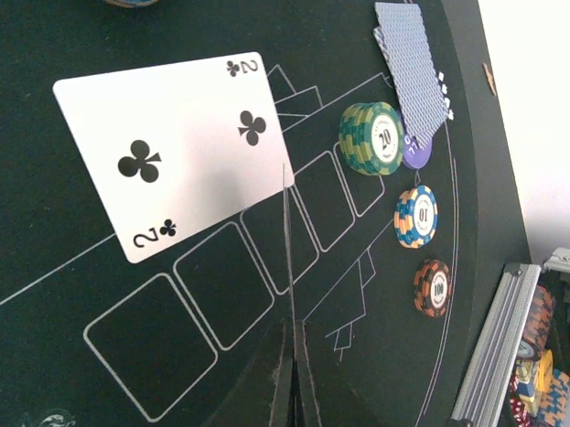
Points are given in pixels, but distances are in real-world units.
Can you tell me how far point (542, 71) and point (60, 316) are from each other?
0.427 metres

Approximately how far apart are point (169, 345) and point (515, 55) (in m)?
0.399

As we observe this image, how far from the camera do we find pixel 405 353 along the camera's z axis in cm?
24.6

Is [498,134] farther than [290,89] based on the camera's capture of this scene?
Yes

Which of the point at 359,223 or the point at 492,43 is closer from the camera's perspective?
the point at 359,223

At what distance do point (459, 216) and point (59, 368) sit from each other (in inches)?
11.77

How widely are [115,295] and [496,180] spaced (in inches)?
14.94

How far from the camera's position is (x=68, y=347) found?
0.109 metres

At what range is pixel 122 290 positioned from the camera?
0.120 meters

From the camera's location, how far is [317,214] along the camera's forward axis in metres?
0.186

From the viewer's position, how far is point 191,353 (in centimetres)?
13.7

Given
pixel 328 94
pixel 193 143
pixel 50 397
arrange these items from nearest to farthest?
pixel 50 397, pixel 193 143, pixel 328 94

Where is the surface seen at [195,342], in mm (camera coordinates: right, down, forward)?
(-35, 50, 139)

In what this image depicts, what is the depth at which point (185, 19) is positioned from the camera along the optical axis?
0.445ft

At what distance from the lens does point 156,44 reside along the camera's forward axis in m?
0.128

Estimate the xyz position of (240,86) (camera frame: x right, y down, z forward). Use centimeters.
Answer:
(-1.9, -5.4, 15.2)

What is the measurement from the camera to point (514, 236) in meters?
0.416

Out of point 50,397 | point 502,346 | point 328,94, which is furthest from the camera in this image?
point 502,346

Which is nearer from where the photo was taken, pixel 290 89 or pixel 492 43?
pixel 290 89

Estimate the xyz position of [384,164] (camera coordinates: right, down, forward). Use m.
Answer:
(0.055, -0.027, 0.198)

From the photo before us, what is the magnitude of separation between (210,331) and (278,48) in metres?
0.130

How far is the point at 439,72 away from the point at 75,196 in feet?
0.893

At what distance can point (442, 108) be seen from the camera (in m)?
0.277
